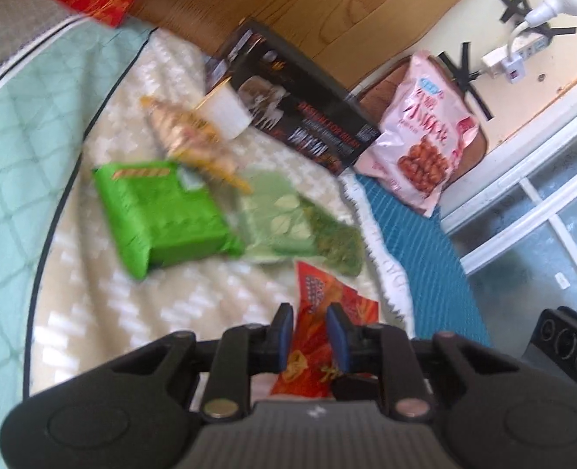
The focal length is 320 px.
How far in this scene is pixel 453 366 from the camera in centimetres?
7.2

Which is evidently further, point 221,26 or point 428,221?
point 428,221

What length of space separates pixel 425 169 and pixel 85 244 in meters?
0.491

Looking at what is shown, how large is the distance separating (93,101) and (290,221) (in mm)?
167

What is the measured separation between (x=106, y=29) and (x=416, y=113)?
44.3 cm

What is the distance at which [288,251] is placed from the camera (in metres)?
0.214

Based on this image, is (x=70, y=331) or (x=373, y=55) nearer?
(x=70, y=331)

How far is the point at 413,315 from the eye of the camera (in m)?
0.320

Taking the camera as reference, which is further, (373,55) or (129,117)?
(373,55)

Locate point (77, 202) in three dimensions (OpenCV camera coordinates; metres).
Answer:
(-0.101, -0.015, 0.130)

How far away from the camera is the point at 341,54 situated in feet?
1.465

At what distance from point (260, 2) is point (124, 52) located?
22.5 cm

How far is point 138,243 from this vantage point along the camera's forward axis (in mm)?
138

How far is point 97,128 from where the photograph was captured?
17.3 centimetres

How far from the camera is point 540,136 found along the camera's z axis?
0.589m

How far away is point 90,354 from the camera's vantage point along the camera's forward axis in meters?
0.100

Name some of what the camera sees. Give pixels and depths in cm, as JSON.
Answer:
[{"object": "pink bag", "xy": [426, 142], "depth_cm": 47.0}, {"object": "pale green pack", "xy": [278, 216], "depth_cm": 22.4}, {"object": "bright green pack", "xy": [165, 216], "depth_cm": 15.4}, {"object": "yellow snack bag", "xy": [187, 137], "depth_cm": 18.4}]

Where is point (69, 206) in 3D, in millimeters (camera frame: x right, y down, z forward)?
(-101, -13, 123)
